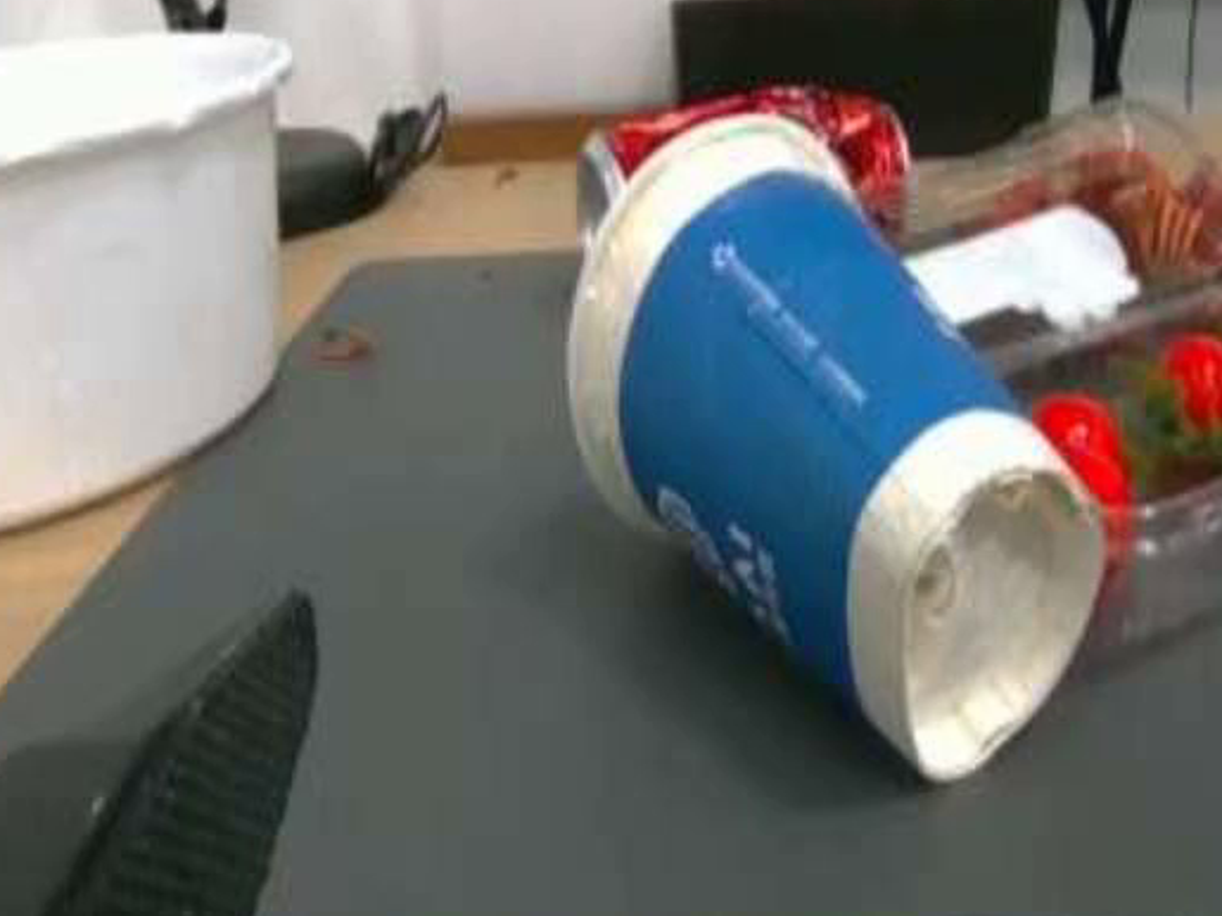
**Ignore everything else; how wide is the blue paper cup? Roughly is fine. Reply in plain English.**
It's about 7 cm across.

